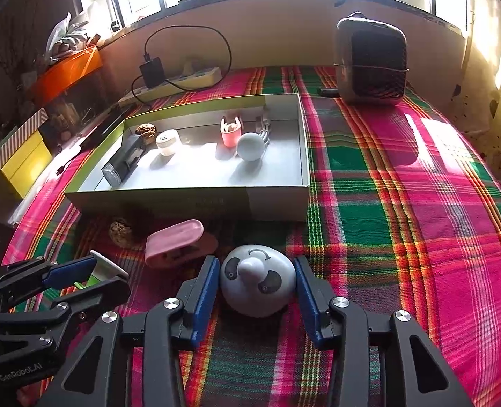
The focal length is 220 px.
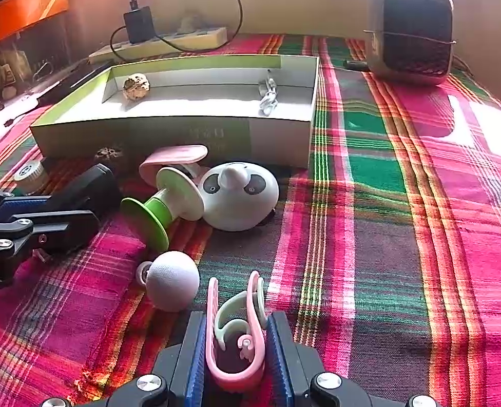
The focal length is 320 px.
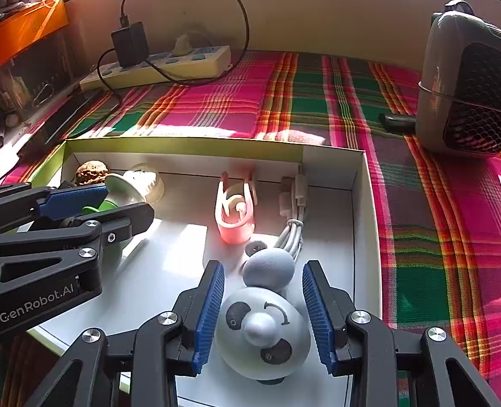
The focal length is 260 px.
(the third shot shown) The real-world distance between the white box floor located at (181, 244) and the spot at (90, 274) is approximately 7.3 centimetres.
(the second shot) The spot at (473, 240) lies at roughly 15.2 centimetres from the camera.
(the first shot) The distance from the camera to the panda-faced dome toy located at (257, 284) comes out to 10.1 centimetres.
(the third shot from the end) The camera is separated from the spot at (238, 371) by 9.0 centimetres.
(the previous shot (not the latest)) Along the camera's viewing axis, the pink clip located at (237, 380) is 9.5 centimetres out.
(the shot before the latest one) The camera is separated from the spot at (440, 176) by 19.8 centimetres.
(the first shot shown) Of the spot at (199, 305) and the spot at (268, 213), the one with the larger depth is the spot at (268, 213).
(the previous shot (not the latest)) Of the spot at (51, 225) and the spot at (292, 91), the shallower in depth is the spot at (51, 225).
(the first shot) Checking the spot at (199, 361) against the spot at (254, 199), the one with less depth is the spot at (199, 361).
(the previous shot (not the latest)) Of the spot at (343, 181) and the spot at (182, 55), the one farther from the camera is the spot at (182, 55).
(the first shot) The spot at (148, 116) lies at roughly 25.2 centimetres from the camera.
